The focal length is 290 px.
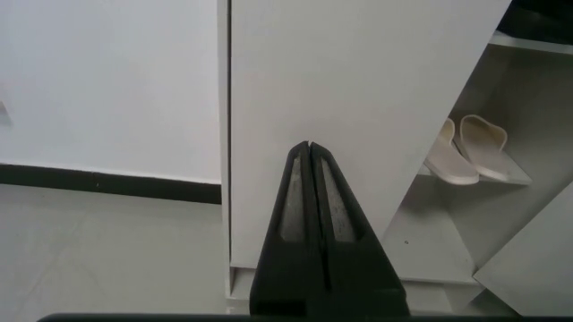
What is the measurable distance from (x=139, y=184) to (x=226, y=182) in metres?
0.451

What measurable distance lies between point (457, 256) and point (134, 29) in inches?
27.50

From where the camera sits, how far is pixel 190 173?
68.1 centimetres

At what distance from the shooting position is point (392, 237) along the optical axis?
56.9cm

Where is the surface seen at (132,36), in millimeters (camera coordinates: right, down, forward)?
(-255, -216, 491)

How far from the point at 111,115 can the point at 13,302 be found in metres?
0.376

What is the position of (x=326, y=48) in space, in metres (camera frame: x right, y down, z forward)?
(0.034, -0.097, 0.247)

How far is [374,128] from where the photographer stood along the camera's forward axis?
0.982 ft

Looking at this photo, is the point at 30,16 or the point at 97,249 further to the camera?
the point at 97,249

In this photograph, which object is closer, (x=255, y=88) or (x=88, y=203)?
(x=255, y=88)

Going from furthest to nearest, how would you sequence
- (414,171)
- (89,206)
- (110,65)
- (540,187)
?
(89,206) → (110,65) → (540,187) → (414,171)

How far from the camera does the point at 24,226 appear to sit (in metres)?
0.636

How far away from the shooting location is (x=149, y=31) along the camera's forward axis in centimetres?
48.6

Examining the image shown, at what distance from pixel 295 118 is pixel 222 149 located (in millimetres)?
85

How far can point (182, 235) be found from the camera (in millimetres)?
659

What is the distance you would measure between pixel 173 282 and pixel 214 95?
37.5cm

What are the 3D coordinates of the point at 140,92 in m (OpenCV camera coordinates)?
(-0.275, -0.137, 0.557)

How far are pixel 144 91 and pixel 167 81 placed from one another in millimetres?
53

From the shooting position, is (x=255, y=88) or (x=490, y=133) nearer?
(x=255, y=88)

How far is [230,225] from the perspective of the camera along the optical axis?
0.402 meters

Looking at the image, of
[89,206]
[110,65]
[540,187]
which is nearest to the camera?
[540,187]

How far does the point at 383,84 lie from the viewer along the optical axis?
26.9cm

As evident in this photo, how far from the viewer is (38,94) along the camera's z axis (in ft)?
1.850
